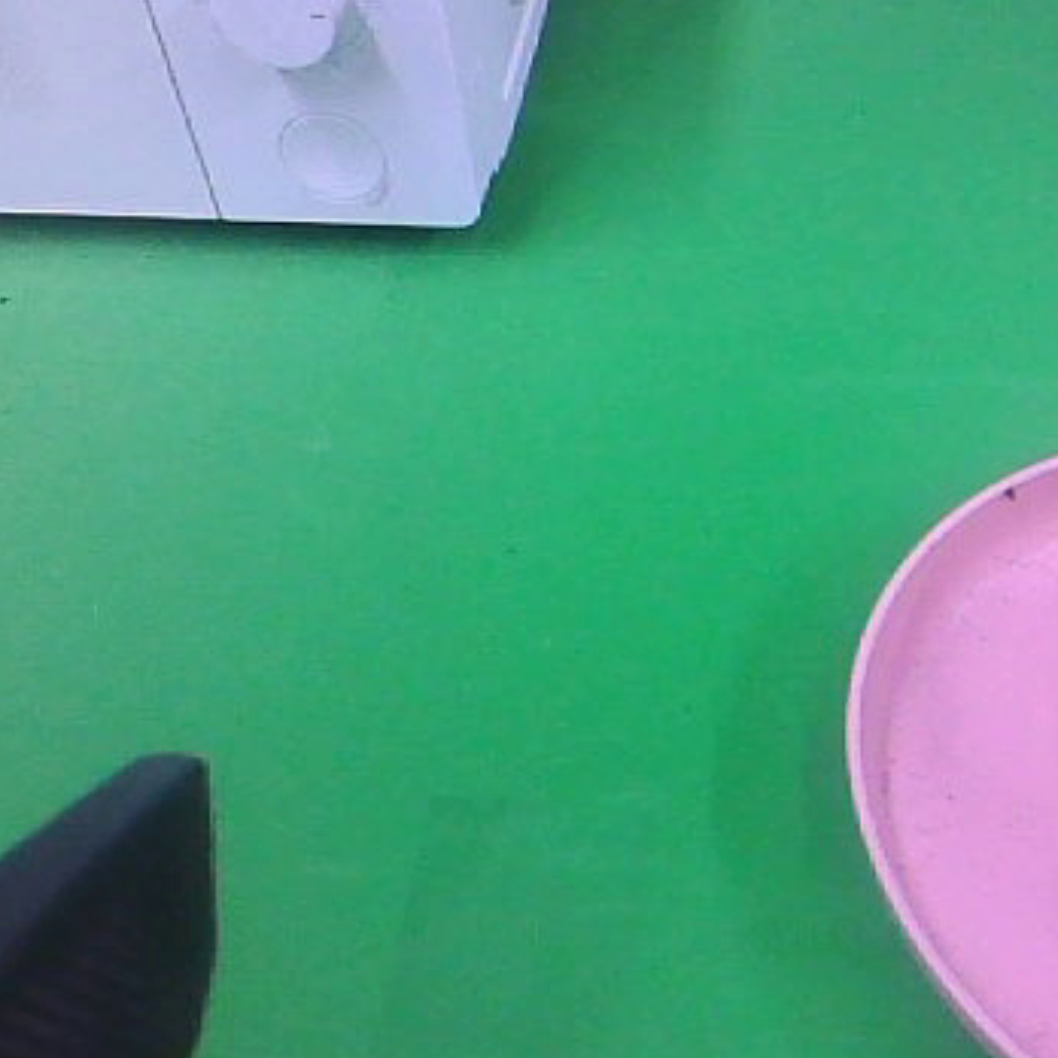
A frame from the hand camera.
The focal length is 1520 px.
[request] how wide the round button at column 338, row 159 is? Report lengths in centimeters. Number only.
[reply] 3.3
